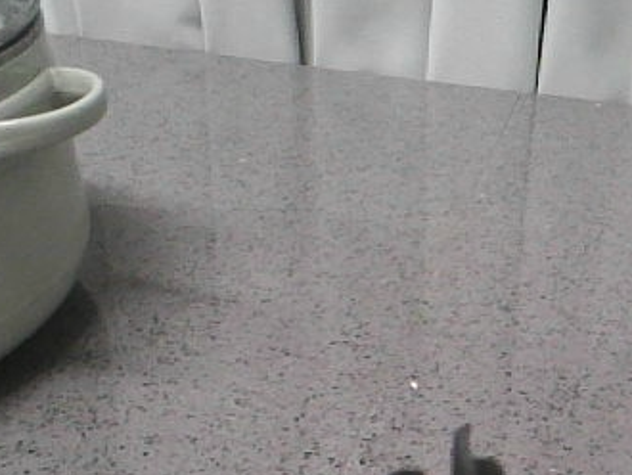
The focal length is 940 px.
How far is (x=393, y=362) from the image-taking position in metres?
0.43

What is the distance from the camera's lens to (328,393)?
1.357 feet

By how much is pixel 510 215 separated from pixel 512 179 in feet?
0.18

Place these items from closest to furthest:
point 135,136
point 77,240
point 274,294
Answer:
point 77,240, point 274,294, point 135,136

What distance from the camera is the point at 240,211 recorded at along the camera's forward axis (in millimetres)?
571

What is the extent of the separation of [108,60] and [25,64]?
1.423 feet

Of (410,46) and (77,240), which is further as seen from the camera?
(410,46)

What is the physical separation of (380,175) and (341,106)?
0.12m

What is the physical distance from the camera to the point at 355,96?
0.75 metres

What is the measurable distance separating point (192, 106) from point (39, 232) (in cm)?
32.8

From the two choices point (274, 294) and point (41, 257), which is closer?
point (41, 257)

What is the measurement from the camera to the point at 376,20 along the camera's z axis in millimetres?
783

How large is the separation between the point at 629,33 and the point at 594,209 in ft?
0.70

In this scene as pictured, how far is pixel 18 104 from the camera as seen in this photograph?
15.11 inches

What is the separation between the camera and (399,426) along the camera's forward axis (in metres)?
0.39

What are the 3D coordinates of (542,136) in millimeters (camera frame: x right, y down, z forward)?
(164, -73, 672)

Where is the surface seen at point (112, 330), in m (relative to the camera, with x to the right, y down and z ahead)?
(-0.096, 0.044, 0.462)

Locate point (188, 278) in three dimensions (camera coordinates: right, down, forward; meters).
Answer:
(-0.066, 0.022, 0.502)

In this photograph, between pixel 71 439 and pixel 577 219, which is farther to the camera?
pixel 577 219

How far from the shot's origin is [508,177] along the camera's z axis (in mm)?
613

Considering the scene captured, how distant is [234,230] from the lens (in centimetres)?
54.9

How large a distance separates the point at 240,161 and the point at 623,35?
12.45 inches

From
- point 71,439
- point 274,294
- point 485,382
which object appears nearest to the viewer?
point 71,439
